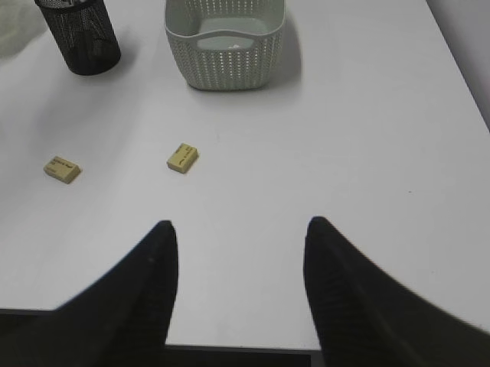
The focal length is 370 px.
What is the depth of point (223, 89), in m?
0.483
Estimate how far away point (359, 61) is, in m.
0.517
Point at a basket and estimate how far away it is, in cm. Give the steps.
Position in the image: (239, 49)
Edge pixels: (170, 45), (281, 45)
Size in pixels = 281 - 170 = 111 px
Physical size ≈ 13.0 cm
Depth = focal length · physical size / size in pixels = 370 · 13.0 / 111 = 43.3 cm
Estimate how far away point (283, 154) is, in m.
0.422
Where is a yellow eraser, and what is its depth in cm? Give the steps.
Position in the image: (186, 154)
Edge pixels: (174, 169), (191, 147)
Size in pixels = √((191 - 174)² + (169 - 147)²) = 28 px
Physical size ≈ 3.2 cm
Depth = focal length · physical size / size in pixels = 370 · 3.2 / 28 = 42.3 cm
